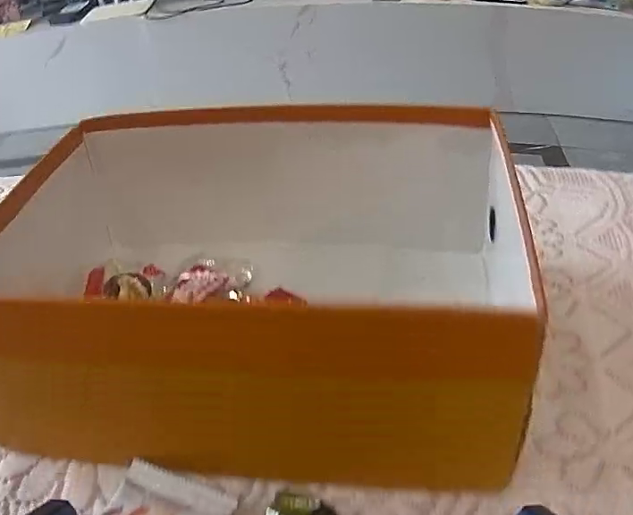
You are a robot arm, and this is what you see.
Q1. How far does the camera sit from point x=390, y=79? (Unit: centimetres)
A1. 171.3 centimetres

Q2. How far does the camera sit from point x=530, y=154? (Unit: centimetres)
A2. 152.0 centimetres

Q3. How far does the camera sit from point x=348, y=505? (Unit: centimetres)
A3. 31.2 centimetres

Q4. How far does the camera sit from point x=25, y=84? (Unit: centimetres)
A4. 182.2 centimetres

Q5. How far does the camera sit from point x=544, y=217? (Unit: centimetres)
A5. 52.1 centimetres

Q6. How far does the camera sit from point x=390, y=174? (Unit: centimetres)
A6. 45.1 centimetres

